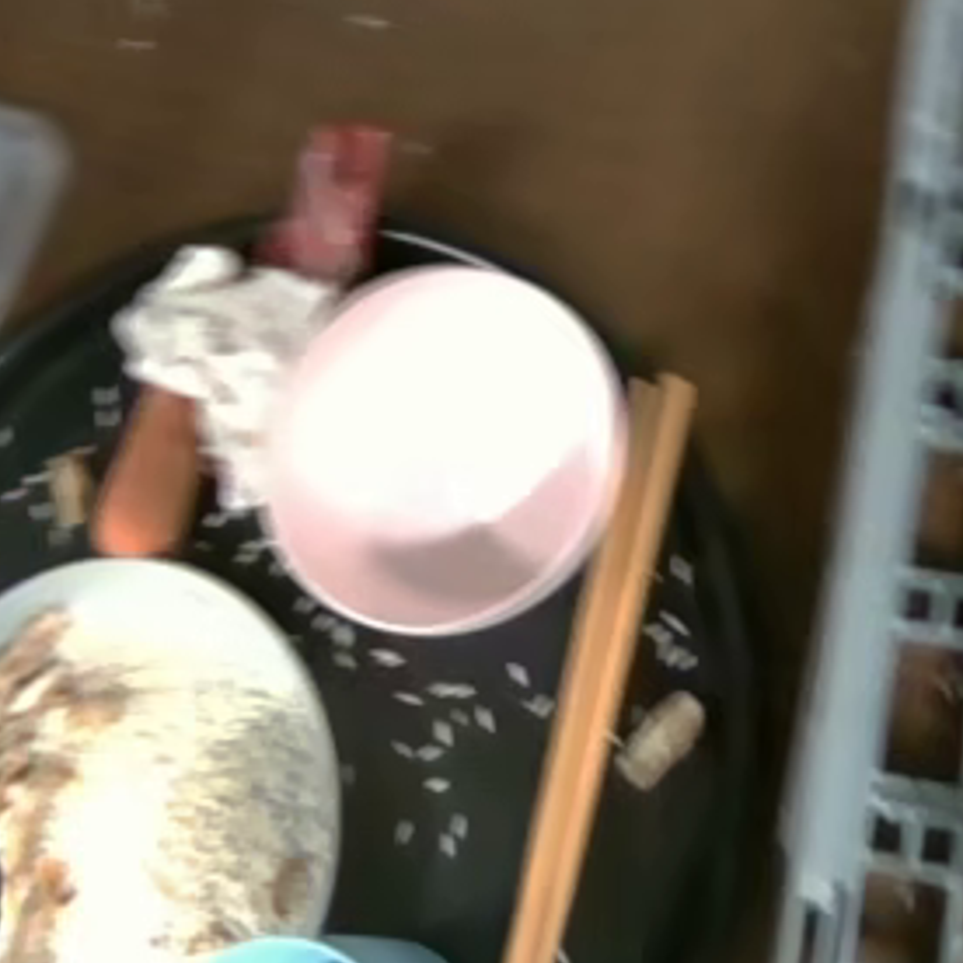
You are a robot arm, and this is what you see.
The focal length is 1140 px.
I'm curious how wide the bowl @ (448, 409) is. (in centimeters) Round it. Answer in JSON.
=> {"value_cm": 12}
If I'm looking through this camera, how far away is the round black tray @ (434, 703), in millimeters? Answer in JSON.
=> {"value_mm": 384}
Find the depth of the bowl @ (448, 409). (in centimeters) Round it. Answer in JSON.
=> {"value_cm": 41}
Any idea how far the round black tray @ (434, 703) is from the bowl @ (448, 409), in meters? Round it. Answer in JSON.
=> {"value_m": 0.10}
